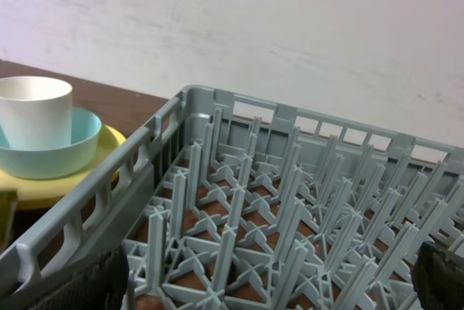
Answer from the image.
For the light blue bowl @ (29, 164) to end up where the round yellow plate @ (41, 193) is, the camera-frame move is 0.008 metres to the right, 0.032 metres down and 0.005 metres forward.
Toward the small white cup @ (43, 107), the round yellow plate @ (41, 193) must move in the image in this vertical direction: up.
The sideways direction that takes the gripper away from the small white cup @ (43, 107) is right.
